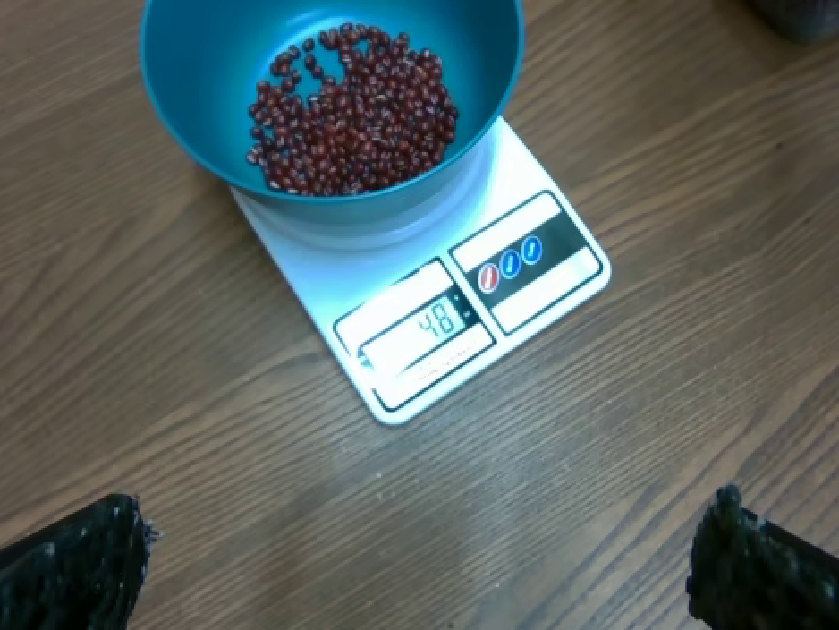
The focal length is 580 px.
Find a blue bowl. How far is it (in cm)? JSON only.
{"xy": [215, 42], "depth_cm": 29.2}
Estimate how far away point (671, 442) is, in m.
0.311
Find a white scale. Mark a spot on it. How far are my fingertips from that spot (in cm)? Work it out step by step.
Where the fingertips would meet: pixel (424, 529), depth ≈ 9.5 cm
White scale: pixel (430, 292), depth ≈ 31.0 cm
Forward = object depth - fingertip depth = 31.0 - 9.5 = 21.5 cm
Right of the fingertips ≈ 0.1 cm
Down from the fingertips ≈ -5.0 cm
Distance = √(forward² + right² + down²) = √(21.5² + 0.1² + (-5.0)²) = 22.1 cm
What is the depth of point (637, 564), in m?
0.295
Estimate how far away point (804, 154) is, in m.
0.356
